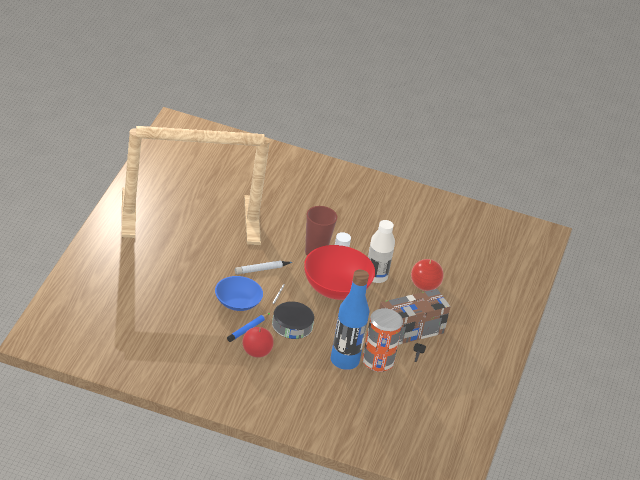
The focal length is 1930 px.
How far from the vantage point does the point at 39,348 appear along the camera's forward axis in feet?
12.631

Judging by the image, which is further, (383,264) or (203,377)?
(383,264)

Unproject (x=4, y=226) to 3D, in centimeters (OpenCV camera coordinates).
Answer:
(-89.2, -3.8, 545.0)

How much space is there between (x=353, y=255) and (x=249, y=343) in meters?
0.377

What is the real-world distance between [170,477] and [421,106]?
1.842 meters

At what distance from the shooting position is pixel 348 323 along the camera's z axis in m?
3.842

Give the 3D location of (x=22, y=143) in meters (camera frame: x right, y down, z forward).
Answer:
(-0.887, -0.288, 5.751)

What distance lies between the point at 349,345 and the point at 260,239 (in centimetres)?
41.8

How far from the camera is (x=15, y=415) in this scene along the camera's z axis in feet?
16.053

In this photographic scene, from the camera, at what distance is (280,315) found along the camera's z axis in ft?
13.015

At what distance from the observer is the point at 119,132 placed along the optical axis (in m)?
5.855

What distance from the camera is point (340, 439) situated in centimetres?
376.6

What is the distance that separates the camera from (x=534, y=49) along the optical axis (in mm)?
6510

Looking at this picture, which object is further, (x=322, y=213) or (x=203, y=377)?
(x=322, y=213)

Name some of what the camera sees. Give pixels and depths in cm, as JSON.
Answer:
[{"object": "cup", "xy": [319, 227], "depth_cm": 410.4}, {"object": "bowl", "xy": [238, 293], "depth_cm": 404.9}]

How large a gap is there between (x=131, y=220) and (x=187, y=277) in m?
0.203

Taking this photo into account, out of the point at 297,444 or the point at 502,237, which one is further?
the point at 502,237

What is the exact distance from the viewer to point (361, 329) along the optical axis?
385.7cm
